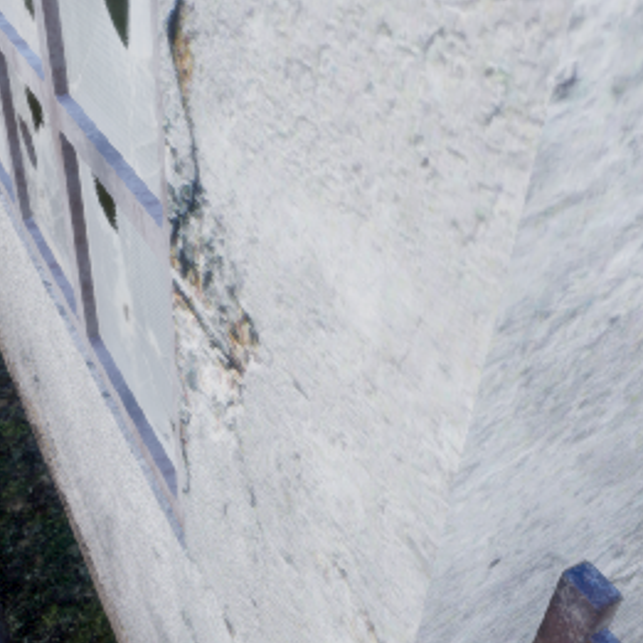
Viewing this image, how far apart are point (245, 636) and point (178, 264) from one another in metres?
1.22

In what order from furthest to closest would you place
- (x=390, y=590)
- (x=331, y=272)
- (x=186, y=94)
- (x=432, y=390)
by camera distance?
(x=186, y=94), (x=390, y=590), (x=331, y=272), (x=432, y=390)

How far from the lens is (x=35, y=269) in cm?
445

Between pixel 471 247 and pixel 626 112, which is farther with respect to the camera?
pixel 471 247

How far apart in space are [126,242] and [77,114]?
4107mm

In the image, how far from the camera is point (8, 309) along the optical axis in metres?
6.28

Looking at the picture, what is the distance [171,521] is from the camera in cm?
306

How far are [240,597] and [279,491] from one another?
717 mm

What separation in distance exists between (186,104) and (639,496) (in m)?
1.29

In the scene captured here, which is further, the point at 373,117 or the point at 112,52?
the point at 112,52

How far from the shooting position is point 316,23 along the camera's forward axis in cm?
123

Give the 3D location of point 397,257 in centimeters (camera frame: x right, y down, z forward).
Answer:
(11, -9, 119)

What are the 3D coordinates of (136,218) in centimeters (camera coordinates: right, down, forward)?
(-59, -33, 250)

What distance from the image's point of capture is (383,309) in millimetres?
1261

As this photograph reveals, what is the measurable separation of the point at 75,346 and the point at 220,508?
6.14ft

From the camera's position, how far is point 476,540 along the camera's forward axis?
4.43ft

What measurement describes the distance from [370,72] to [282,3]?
273mm

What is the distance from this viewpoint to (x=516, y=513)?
1372 millimetres

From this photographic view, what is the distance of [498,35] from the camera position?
0.90 m

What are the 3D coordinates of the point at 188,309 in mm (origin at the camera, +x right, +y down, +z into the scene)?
(-367, -31, 2149)

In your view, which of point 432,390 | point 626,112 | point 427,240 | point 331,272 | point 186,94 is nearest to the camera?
point 626,112

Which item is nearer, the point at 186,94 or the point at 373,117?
the point at 373,117

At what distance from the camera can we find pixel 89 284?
3.63m
